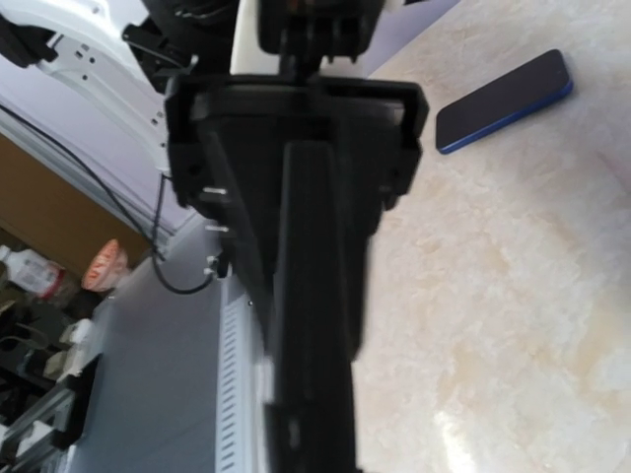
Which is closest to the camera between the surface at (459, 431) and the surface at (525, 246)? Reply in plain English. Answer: Out of the surface at (459, 431) and the surface at (525, 246), closest to the camera is the surface at (459, 431).
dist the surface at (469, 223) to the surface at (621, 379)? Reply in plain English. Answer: The surface at (469, 223) and the surface at (621, 379) sit about 0.189 metres from each other.
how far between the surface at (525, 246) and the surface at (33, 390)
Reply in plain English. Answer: A string stretched from the surface at (525, 246) to the surface at (33, 390) would measure 3.902 metres.
